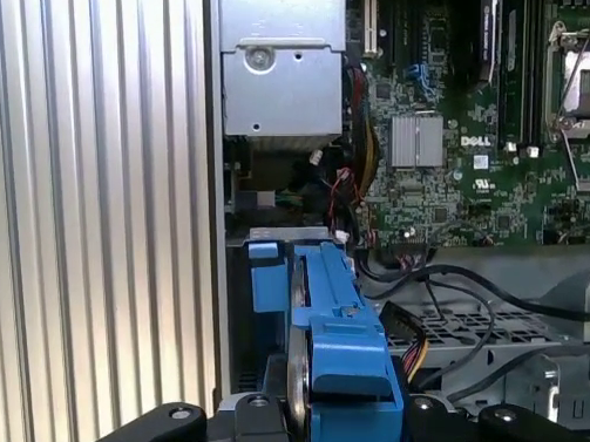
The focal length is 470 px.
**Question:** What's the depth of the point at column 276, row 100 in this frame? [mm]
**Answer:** Depth: 245 mm.

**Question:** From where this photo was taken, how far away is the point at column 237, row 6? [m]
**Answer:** That's 0.238 m.

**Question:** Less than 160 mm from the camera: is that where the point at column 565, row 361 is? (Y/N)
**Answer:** N.

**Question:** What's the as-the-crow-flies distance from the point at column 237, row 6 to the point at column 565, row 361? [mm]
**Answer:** I get 325 mm.

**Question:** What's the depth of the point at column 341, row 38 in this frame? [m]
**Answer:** 0.244 m from the camera.

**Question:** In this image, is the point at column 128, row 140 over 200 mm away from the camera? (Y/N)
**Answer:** Y.

